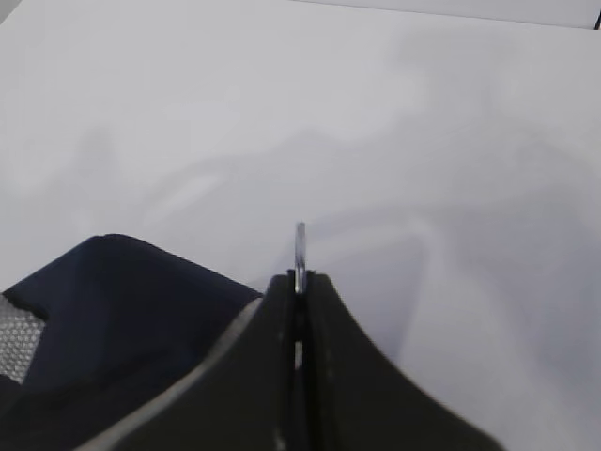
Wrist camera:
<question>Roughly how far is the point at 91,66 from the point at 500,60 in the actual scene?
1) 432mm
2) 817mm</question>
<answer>1</answer>
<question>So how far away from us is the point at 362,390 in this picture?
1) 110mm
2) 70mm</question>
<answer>2</answer>
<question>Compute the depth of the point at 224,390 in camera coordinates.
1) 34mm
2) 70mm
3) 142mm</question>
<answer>2</answer>
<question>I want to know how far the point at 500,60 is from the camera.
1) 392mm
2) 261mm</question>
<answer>1</answer>
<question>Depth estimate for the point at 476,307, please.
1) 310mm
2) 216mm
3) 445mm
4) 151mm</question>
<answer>1</answer>
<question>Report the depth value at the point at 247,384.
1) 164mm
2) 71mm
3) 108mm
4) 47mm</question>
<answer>2</answer>
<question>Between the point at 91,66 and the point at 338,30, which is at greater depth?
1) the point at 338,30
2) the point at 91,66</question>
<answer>2</answer>
